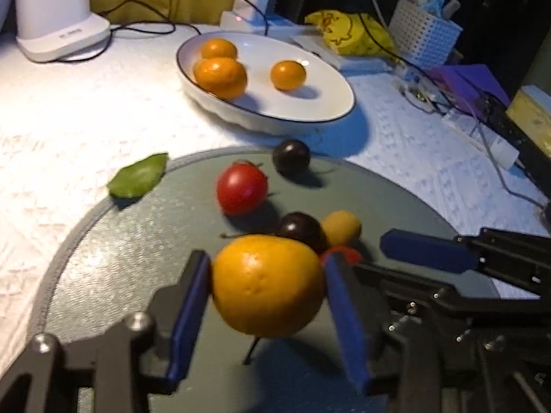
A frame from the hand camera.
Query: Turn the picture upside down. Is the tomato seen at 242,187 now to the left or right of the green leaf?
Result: Left.
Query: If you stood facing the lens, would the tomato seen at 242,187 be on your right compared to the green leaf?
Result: No.
